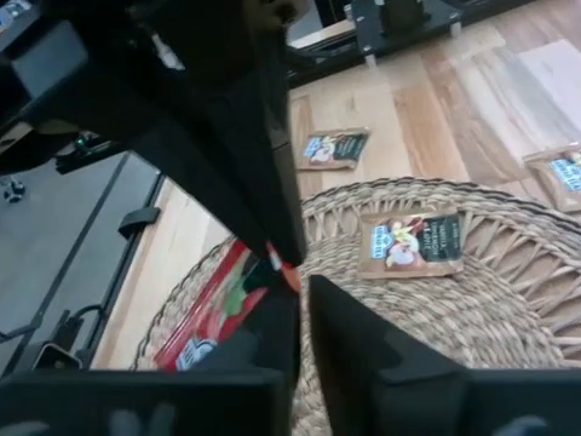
1. how far away is the spot at <427, 145> from the cream sachet at pixel <410, 240>
Reply in plain English.
Somewhere around 0.120 m.
2. How far does the spot at <536, 210> lie from the point of view of this shot? Reply in plain English.
Approximately 0.295 m.
3. Which lies at a shorter distance from the camera: the spot at <530, 23> or the cream sachet at pixel <410, 240>? Reply in plain English.
Closer: the cream sachet at pixel <410, 240>
4. What is the depth value of the spot at <570, 50>? Reply in plain English.
I'd say 0.409 m.
5. Along the viewing direction, how far away is the spot at <197, 227>? Reply in plain English.
The spot at <197, 227> sits about 0.435 m away.
